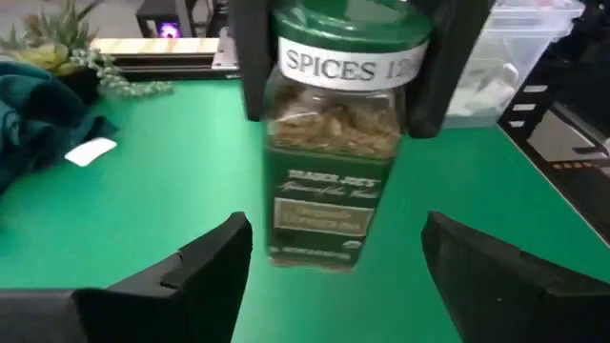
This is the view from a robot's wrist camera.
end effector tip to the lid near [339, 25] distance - 6.7 cm.
